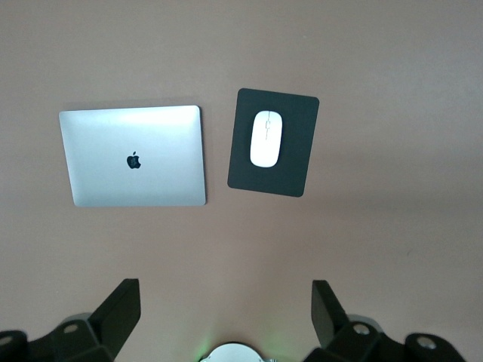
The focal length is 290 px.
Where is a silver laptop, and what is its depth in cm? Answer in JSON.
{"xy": [131, 156], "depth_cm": 62.4}
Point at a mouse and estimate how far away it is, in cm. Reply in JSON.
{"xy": [267, 124], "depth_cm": 58.3}
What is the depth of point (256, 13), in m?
0.555
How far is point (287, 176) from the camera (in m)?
0.621
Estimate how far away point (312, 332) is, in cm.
70.2
